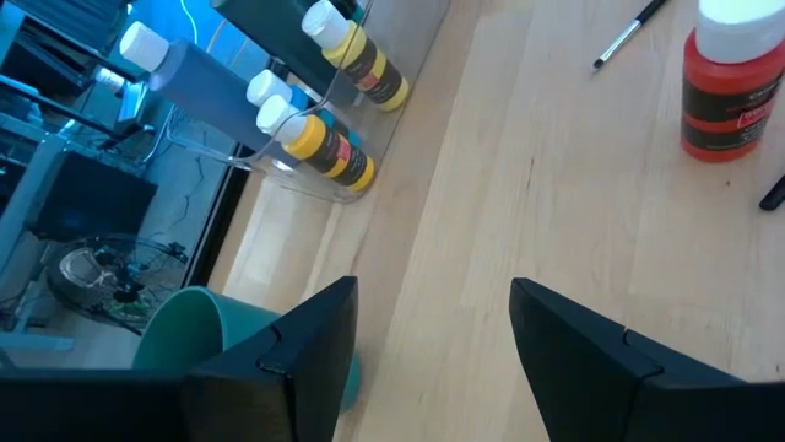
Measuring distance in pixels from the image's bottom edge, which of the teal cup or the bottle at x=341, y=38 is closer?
the teal cup

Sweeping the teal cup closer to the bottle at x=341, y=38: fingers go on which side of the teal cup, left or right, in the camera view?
left

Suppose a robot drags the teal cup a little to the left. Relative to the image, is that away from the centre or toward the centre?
away from the centre

